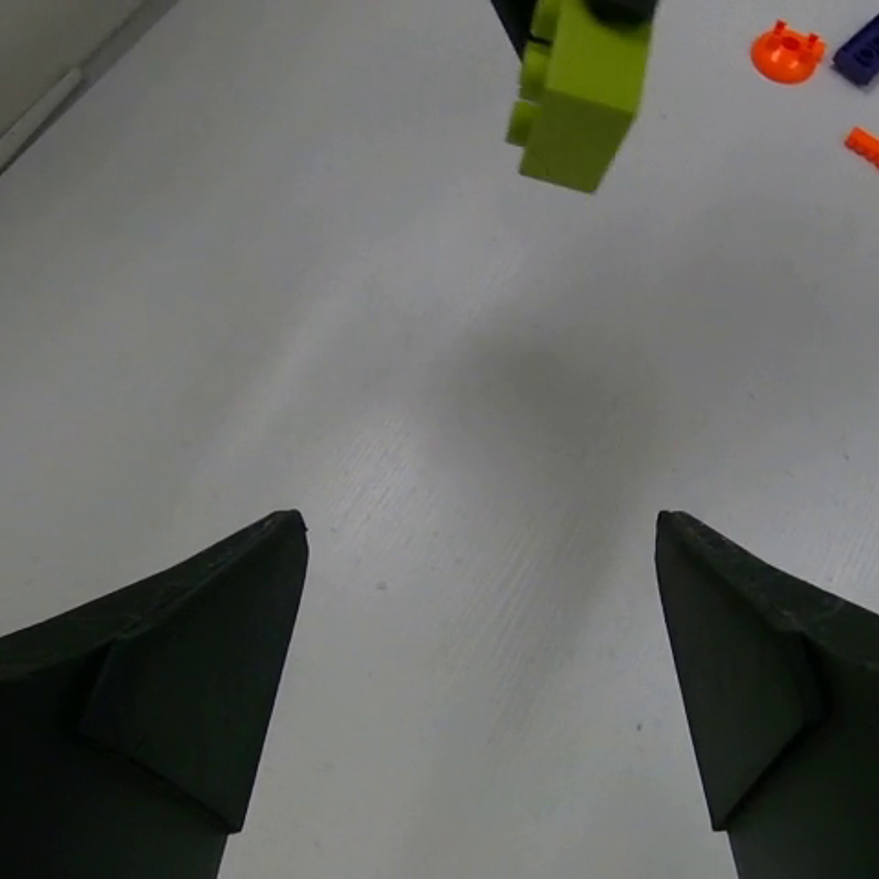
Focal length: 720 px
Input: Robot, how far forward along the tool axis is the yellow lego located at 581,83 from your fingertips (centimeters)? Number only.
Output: 6.0
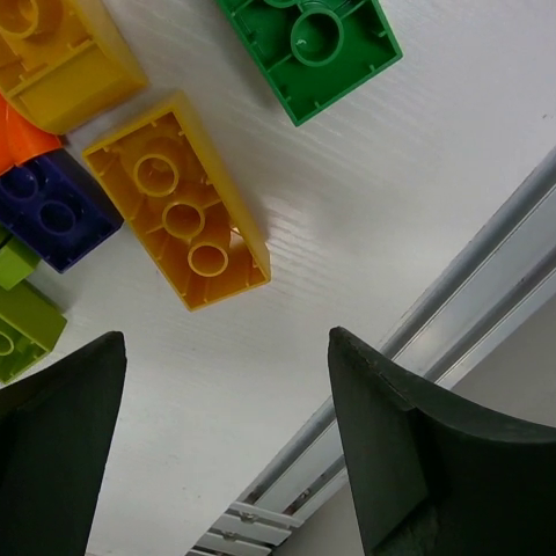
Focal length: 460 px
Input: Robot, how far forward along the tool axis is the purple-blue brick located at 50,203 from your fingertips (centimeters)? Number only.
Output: 3.4
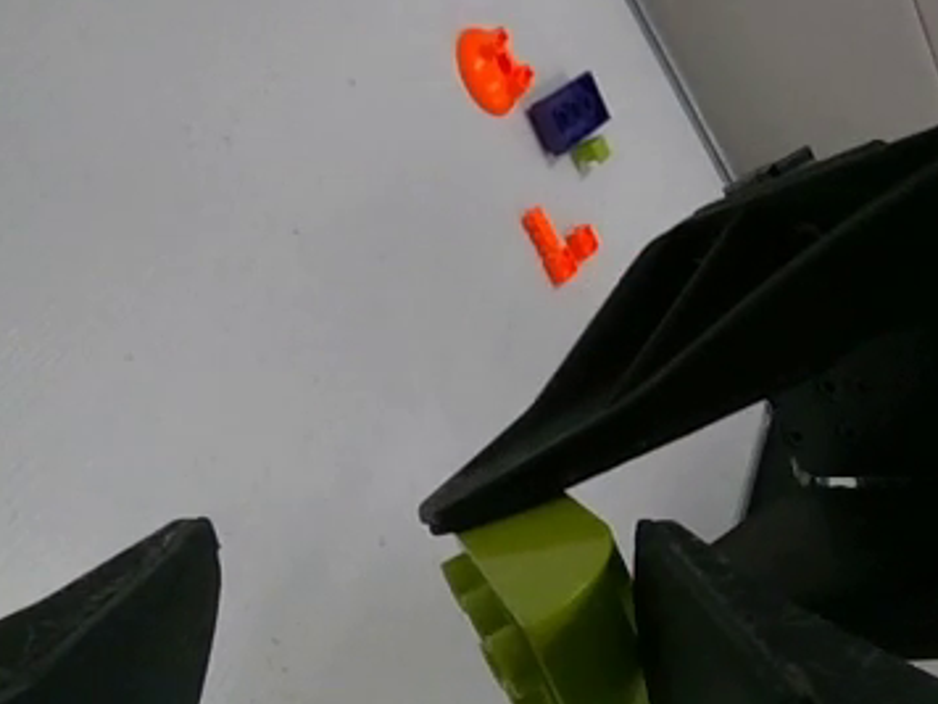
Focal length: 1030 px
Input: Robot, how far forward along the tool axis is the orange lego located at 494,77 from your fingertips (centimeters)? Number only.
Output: 39.7
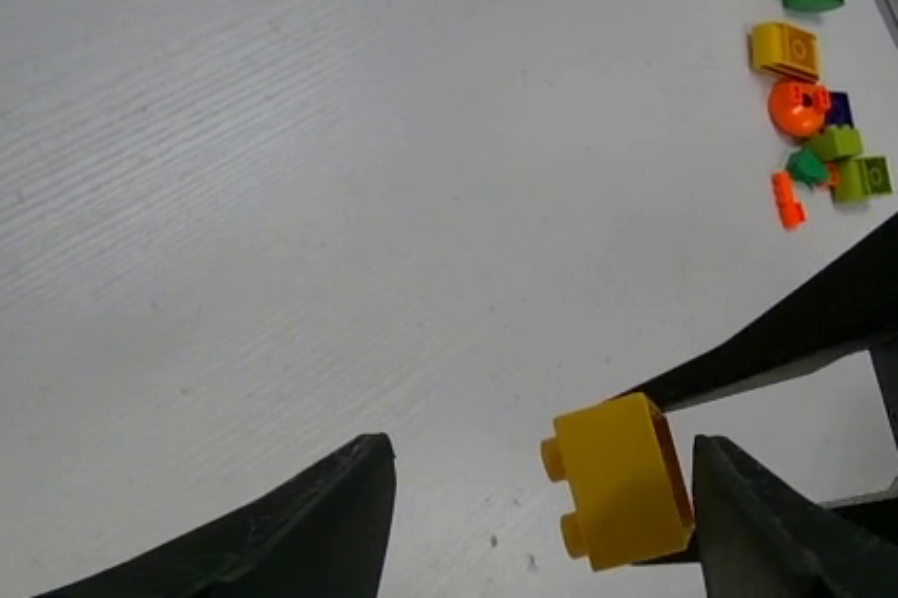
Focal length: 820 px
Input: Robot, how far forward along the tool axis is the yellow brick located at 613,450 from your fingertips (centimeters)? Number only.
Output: 0.6
